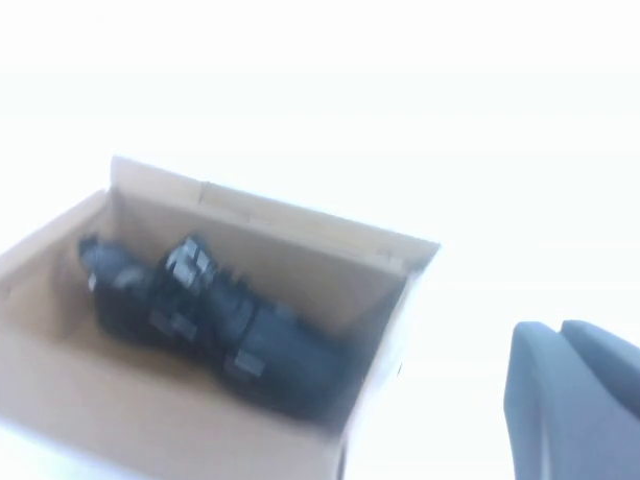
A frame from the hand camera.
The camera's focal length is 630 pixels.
Find the depth of the spot at [361, 368]. [centimetres] Leave out the unit. 56.7
How far does the camera sit from the box near [124, 429]? [centimetres] Leave out the unit. 45.6
distance camera the spot at [545, 280]
[centimetres] Leave out the unit. 80.1
Estimate how far from the lens the spot at [207, 8] is. [centimetres] Leave out the unit. 79.4
